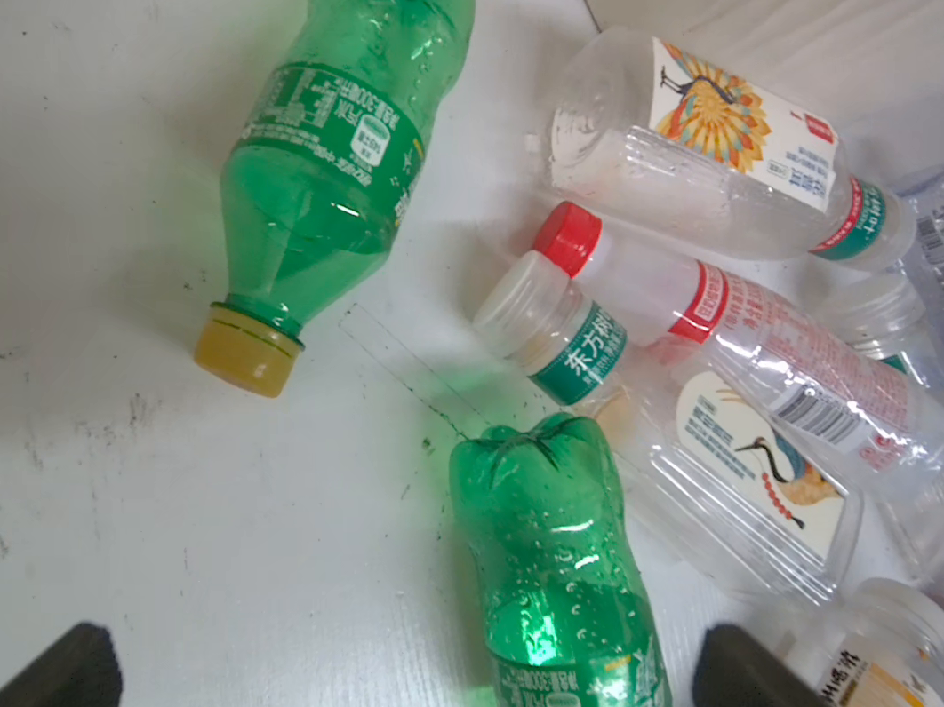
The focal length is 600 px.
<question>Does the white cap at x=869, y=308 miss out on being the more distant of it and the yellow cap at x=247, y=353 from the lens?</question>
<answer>No.</answer>
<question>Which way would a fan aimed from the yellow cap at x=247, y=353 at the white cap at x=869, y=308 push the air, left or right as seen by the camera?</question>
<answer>Right.</answer>
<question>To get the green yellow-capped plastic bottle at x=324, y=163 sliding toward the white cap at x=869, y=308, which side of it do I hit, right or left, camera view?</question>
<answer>Left.</answer>
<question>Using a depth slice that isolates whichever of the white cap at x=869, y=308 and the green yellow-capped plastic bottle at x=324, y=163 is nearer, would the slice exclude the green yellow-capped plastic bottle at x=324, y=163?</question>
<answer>No.</answer>
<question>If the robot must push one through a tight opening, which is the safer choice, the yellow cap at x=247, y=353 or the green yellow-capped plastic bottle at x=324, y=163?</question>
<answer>The yellow cap.</answer>
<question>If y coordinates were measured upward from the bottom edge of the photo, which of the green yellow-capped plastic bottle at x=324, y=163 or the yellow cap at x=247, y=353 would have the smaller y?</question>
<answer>The yellow cap.</answer>
